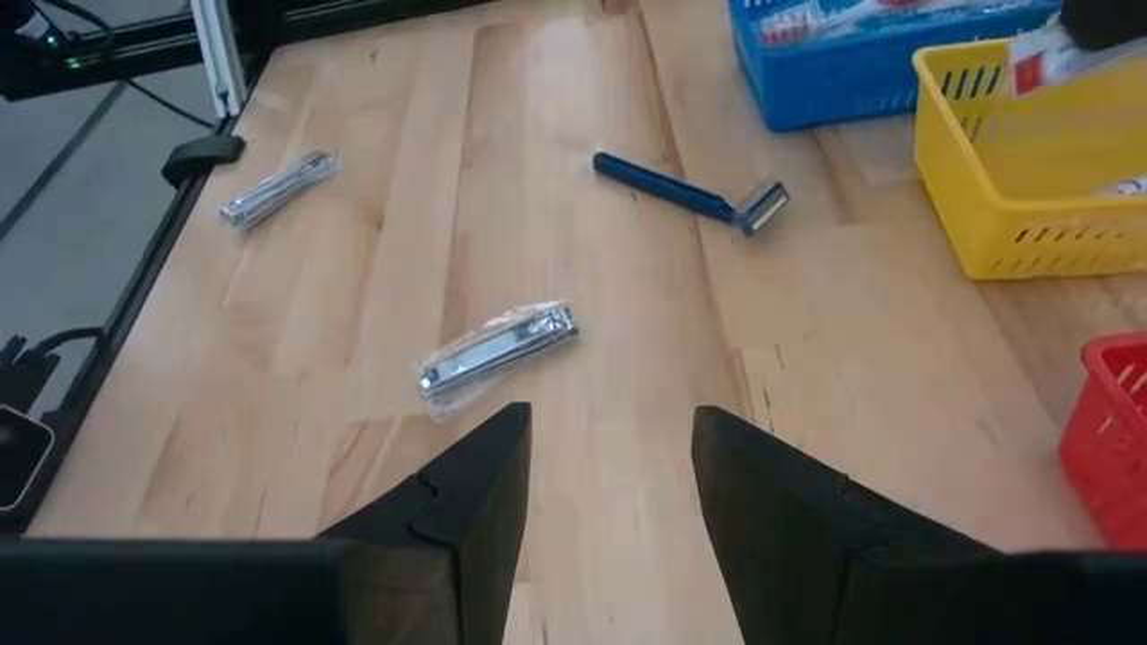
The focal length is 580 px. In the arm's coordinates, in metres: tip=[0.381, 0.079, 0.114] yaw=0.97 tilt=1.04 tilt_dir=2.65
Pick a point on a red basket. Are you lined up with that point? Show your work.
Red basket: pixel (1104, 438)
Going straight down, the gripper lands at: (663, 595)
Error right in the image ≈ 0.141 m
Error up in the image ≈ 0.031 m
Image right, in the arm's axes = (cos(yaw), sin(yaw)) = (cos(0.97), sin(0.97)) = (0.565, 0.825)
Image up, in the arm's axes = (-sin(yaw), cos(yaw)) = (-0.825, 0.565)
Move = error right × image right + error up × image up = 0.141 × (0.565, 0.825) + 0.031 × (-0.825, 0.565) = (0.054, 0.134) m
Goal = tip + move = (0.381, 0.079) + (0.054, 0.134) = (0.435, 0.213) m
Length of the move = √(0.054² + 0.134²) = 0.144 m
Lined up (within 0.02 m)? 0.144 ≥ 0.02, so no
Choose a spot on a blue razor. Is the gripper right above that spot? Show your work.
Blue razor: pixel (746, 215)
Going straight down, the gripper lands at: (663, 595)
Error right in the image ≈ 0.058 m
Error up in the image ≈ 0.167 m
Image right, in the arm's axes = (cos(yaw), sin(yaw)) = (cos(0.97), sin(0.97)) = (0.565, 0.825)
Image up, in the arm's axes = (-sin(yaw), cos(yaw)) = (-0.825, 0.565)
Move = error right × image right + error up × image up = 0.058 × (0.565, 0.825) + 0.167 × (-0.825, 0.565) = (-0.105, 0.142) m
Goal = tip + move = (0.381, 0.079) + (-0.105, 0.142) = (0.276, 0.221) m
Length of the move = √((-0.105)² + 0.142²) = 0.177 m
Lined up (within 0.02 m)? 0.177 ≥ 0.02, so no
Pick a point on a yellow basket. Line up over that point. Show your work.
Yellow basket: pixel (1017, 158)
Going straight down, the gripper lands at: (663, 595)
Error right in the image ≈ 0.201 m
Error up in the image ≈ 0.200 m
Image right, in the arm's axes = (cos(yaw), sin(yaw)) = (cos(0.97), sin(0.97)) = (0.565, 0.825)
Image up, in the arm's axes = (-sin(yaw), cos(yaw)) = (-0.825, 0.565)
Move = error right × image right + error up × image up = 0.201 × (0.565, 0.825) + 0.200 × (-0.825, 0.565) = (-0.051, 0.279) m
Goal = tip + move = (0.381, 0.079) + (-0.051, 0.279) = (0.330, 0.358) m
Length of the move = √((-0.051)² + 0.279²) = 0.284 m
Already lined up (within 0.02 m)? 0.284 ≥ 0.02, so no
